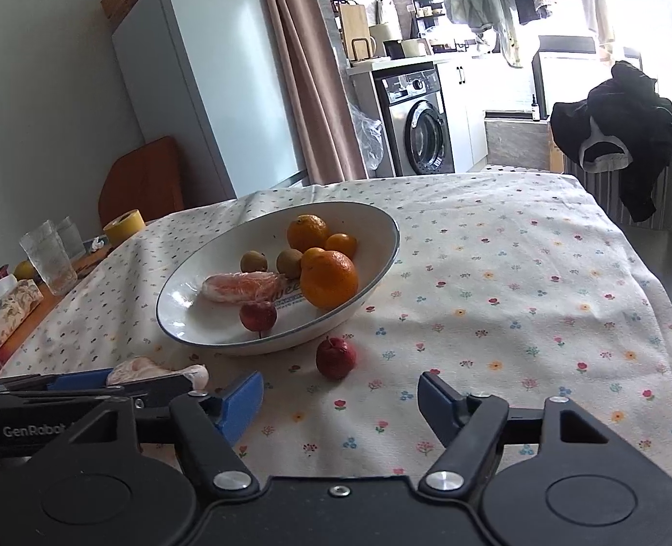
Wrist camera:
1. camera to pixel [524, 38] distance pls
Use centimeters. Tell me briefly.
The z-distance from the camera to pixel [524, 38] is 147.9 cm.
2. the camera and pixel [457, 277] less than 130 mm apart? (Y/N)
N
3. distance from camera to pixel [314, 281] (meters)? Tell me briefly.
Pixel [314, 281] lies at roughly 0.248 m from the camera.
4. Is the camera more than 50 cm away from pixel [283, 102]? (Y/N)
Y
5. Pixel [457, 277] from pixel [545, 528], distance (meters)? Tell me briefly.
The distance of pixel [457, 277] from pixel [545, 528] is about 0.237 m.
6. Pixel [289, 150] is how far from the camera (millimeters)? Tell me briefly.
Relative to the camera, pixel [289, 150] sits at a depth of 1225 mm.
